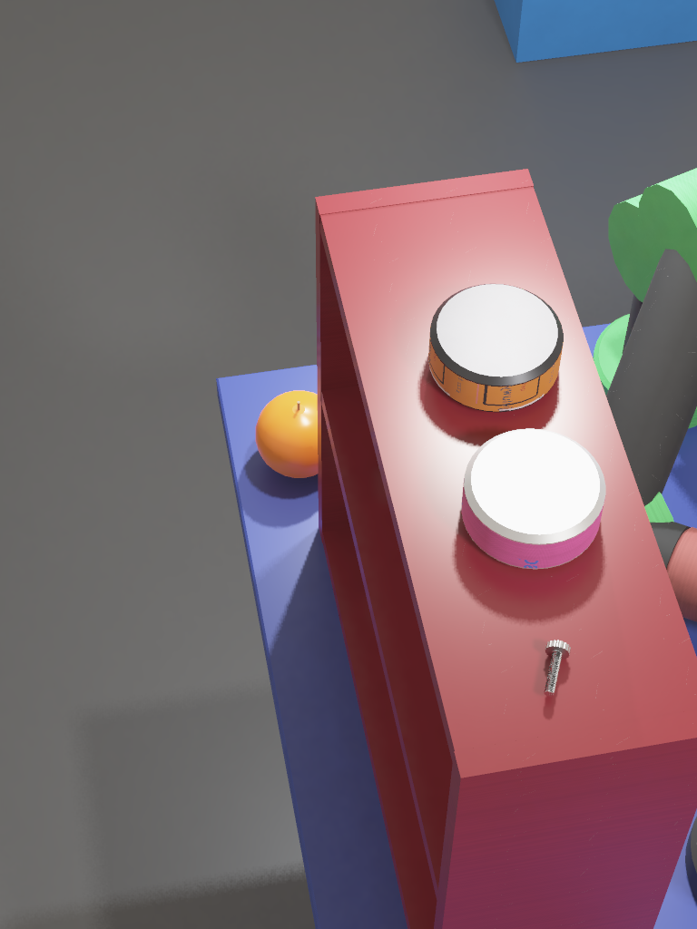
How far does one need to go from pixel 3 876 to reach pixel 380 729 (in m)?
0.811

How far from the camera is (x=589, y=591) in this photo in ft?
3.623

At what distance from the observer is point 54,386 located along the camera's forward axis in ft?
8.376

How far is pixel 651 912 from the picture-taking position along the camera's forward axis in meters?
1.254

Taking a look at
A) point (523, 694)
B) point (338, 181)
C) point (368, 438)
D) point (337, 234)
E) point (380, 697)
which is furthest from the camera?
point (338, 181)

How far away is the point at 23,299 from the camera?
264.6 cm

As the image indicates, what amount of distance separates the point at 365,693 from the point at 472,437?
398 millimetres

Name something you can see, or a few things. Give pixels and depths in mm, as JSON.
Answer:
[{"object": "can", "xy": [533, 498], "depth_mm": 1101}]

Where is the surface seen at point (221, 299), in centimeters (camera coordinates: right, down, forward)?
(-18.1, -23.5, 264.8)

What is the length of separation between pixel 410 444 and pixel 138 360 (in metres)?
1.458

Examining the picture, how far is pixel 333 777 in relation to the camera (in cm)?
148.2

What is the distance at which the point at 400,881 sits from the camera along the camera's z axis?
1412 mm

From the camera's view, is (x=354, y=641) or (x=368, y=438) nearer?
(x=368, y=438)

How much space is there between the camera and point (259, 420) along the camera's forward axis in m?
1.628

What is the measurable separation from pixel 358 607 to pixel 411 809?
18.9 centimetres

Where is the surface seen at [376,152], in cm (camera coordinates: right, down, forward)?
(4.2, -47.4, 282.5)

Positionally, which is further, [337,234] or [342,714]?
[342,714]

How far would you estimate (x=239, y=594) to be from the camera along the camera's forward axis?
7.732ft
